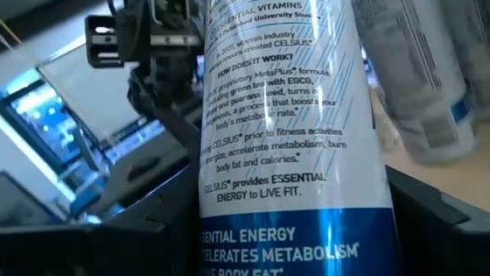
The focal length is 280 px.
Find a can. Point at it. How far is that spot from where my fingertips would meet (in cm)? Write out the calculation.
Where the fingertips would meet: at (295, 166), depth: about 10.9 cm
Can: at (280, 110), depth: about 7.0 cm
Forward = object depth - fingertip depth = 7.0 - 10.9 = -3.9 cm
Right of the fingertips: about -0.7 cm
Down from the fingertips: about -2.0 cm
Straight-line distance = sqrt(forward^2 + right^2 + down^2) = sqrt((-3.9)^2 + (-0.7)^2 + (-2.0)^2) = 4.4 cm
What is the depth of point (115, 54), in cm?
31.3
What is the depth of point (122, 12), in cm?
30.0
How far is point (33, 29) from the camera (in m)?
2.857
